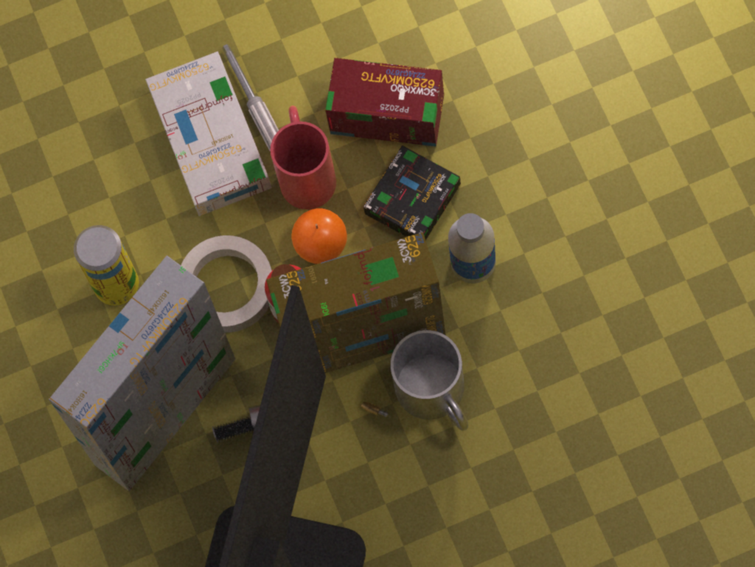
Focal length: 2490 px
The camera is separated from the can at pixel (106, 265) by 9 ft.
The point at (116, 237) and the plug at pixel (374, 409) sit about 1 ft from each other.
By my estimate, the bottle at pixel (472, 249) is 9 ft from the camera.
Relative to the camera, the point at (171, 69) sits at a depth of 10 ft.
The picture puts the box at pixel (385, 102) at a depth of 9 ft.
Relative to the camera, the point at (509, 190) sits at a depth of 9 ft.
